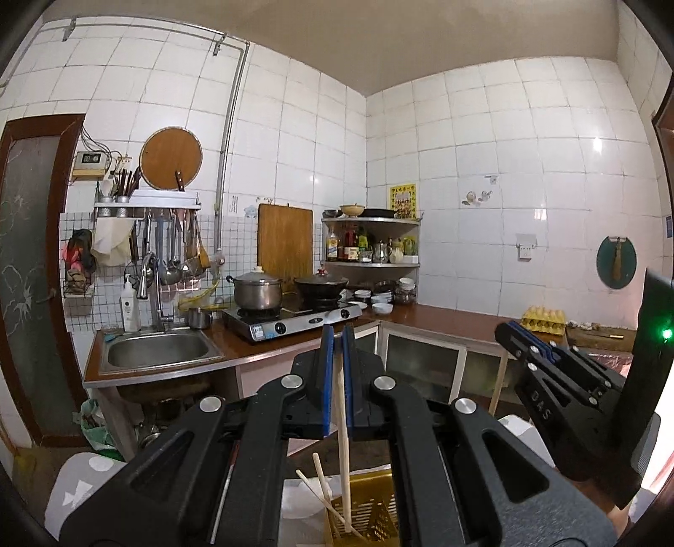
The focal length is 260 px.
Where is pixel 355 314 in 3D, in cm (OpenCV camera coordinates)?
(10.7, 26.9, 147.5)

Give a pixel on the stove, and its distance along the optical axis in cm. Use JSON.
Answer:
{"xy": [295, 322], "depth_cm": 117.8}

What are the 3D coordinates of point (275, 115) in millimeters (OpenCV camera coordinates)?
(-427, -1066, 1557)

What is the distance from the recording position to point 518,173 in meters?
1.36

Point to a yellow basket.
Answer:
(375,505)

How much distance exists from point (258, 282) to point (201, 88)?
125.4 centimetres

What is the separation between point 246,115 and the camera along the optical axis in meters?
1.40

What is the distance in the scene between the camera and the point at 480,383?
1129 millimetres

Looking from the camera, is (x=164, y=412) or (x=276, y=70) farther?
(x=276, y=70)

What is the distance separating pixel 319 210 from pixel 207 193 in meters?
0.86

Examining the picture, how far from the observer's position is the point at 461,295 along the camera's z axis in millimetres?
1720

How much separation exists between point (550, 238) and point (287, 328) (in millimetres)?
1661

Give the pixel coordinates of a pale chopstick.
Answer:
(343,425)

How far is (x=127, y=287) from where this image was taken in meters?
0.97

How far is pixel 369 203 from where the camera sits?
228.2cm

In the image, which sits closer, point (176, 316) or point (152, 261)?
point (152, 261)

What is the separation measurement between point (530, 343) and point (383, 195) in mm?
2152

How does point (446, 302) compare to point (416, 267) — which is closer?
point (446, 302)

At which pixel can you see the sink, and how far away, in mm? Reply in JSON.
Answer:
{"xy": [158, 351], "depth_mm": 840}

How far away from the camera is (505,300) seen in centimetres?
148.8

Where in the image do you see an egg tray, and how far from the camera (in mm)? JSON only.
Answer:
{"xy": [544, 320], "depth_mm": 1076}

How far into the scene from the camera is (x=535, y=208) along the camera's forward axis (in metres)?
1.31

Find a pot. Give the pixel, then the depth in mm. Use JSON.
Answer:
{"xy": [258, 290], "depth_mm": 1167}
